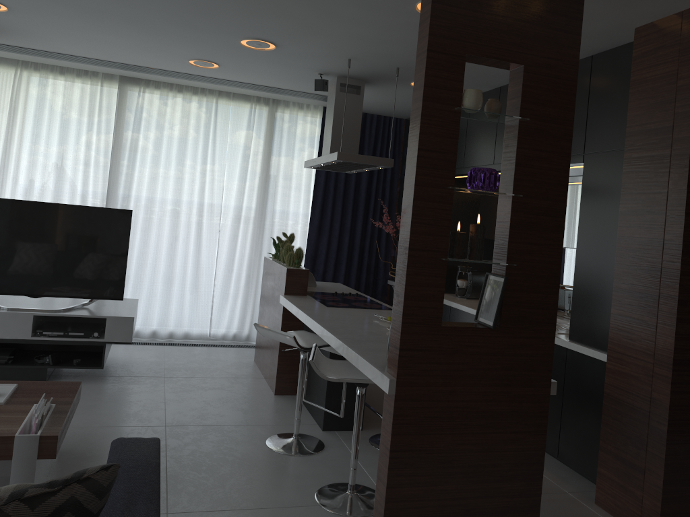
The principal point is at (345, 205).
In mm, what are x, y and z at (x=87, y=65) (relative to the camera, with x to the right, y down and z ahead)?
(-2358, -1280, 5445)

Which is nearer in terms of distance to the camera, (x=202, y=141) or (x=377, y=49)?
(x=377, y=49)

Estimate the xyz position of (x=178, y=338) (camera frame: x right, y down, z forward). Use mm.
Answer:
(-1665, 1333, 5966)

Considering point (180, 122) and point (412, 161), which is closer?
point (412, 161)

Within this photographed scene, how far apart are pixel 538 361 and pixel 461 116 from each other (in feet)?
3.63

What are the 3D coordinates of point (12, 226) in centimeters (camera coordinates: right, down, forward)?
(-243, 15, 435)

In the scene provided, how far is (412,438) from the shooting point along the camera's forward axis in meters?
2.38

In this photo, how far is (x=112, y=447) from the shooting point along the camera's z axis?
2086mm

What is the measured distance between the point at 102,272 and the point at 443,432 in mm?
3109

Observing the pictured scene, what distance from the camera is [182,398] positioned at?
4.23m

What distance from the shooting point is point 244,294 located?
619 centimetres

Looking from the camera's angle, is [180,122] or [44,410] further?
[180,122]

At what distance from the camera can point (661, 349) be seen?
284 cm

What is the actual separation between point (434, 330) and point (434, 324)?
2 cm

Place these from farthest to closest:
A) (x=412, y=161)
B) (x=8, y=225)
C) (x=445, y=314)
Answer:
1. (x=445, y=314)
2. (x=8, y=225)
3. (x=412, y=161)

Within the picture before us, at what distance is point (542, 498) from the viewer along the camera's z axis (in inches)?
124

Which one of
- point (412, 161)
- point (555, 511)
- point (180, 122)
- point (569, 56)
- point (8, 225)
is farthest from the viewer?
point (180, 122)

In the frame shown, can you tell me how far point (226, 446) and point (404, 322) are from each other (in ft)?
5.54

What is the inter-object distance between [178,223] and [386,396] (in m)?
4.02

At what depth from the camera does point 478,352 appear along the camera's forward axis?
247 cm

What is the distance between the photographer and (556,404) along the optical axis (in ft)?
12.2

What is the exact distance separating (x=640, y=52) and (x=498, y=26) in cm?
114

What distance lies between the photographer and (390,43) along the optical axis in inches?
154
